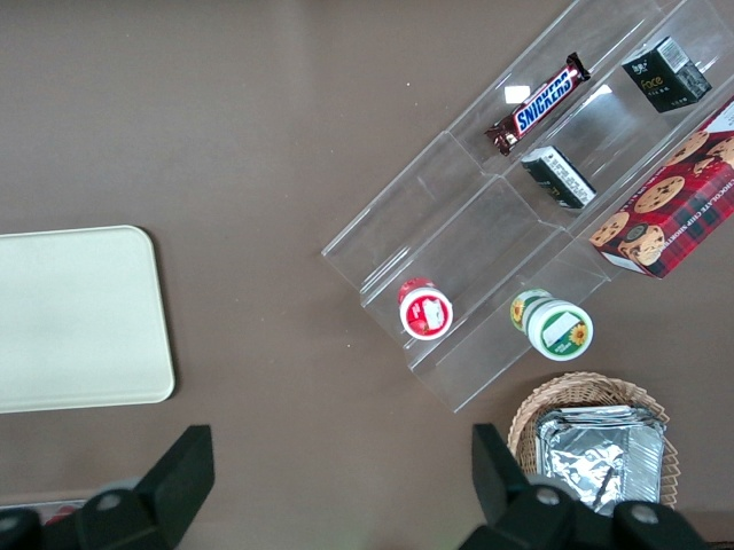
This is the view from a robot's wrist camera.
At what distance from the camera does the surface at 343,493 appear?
Approximately 26.7 in.
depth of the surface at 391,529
About 27.0 in from the camera.
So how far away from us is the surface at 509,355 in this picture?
I'd say 22.5 in.
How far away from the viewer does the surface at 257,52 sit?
Somewhere near 22.7 in.
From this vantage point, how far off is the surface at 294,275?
Its depth is about 24.7 in.
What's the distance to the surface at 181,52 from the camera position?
It's 22.8 in away.
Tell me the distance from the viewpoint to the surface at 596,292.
I'd estimate 24.4 in.
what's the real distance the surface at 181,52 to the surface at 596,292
About 24.7 in apart.
